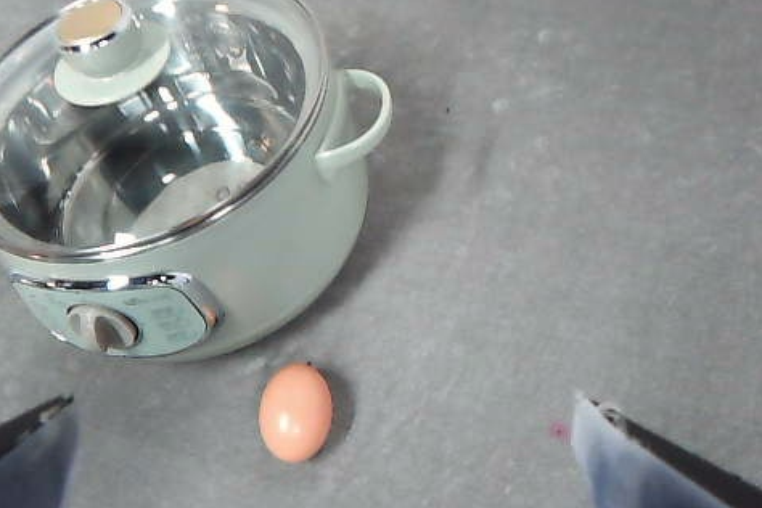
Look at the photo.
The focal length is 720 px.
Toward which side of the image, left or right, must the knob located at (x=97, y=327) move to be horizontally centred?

right

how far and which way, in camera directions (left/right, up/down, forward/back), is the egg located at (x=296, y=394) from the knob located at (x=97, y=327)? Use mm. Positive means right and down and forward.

+108, +40, +17

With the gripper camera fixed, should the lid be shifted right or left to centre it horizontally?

right

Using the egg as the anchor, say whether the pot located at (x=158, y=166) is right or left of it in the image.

left

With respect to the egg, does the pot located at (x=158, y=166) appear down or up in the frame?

up

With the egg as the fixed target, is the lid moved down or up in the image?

down

